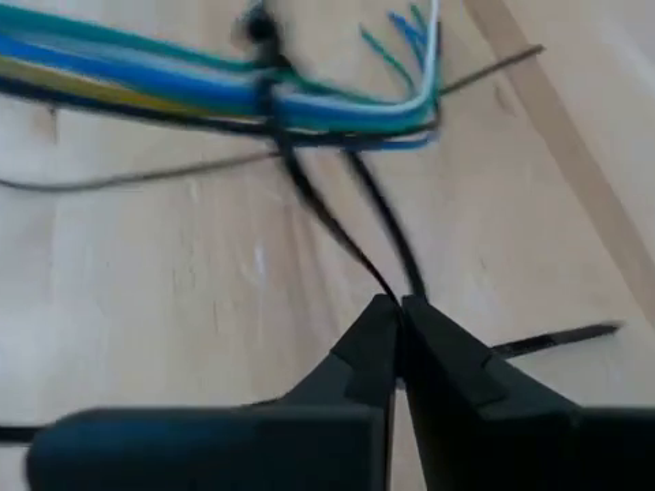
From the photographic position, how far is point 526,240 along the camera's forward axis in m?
0.15

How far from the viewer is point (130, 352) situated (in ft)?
0.59

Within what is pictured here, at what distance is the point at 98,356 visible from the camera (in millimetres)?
185

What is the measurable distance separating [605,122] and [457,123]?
0.178ft

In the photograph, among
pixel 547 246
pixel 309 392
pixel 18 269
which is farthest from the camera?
pixel 18 269

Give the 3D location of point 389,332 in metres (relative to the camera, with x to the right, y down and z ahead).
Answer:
(0.012, 0.016, 0.081)

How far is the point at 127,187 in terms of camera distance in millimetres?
217

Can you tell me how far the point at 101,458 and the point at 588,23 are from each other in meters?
0.22

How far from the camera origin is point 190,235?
0.640ft

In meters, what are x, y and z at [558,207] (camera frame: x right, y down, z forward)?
(0.082, -0.013, 0.150)

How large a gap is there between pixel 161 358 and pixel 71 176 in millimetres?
117

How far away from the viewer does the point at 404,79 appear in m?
0.19

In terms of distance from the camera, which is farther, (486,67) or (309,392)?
(486,67)

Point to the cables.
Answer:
(130,83)

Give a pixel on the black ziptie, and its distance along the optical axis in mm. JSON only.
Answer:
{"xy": [333, 224], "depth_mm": 176}

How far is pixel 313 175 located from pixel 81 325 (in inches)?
4.61

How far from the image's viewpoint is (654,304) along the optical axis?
0.13 m

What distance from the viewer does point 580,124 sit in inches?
6.25

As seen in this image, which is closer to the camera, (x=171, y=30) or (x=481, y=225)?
(x=481, y=225)
